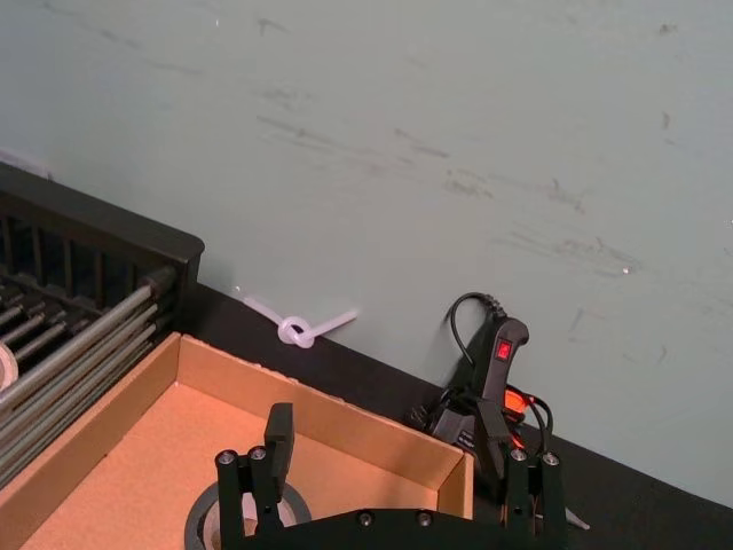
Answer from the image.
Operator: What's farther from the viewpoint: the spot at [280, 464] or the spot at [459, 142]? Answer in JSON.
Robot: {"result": "spot at [459, 142]"}
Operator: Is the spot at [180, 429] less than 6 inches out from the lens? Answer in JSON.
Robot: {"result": false}
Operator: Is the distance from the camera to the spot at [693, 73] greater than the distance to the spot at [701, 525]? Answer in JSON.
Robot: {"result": false}
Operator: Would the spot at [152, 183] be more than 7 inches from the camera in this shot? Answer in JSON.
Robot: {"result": true}
